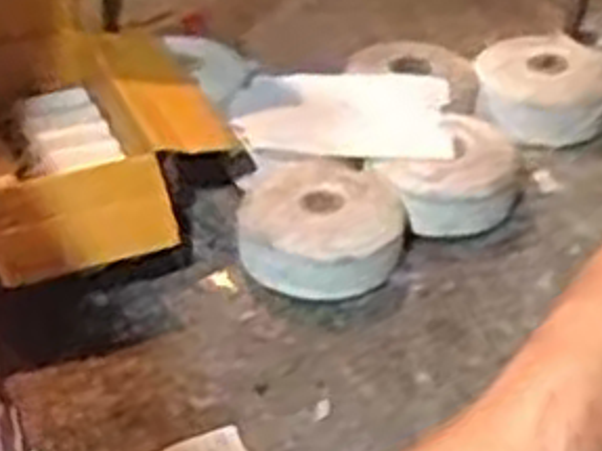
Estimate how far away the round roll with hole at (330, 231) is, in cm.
183.3
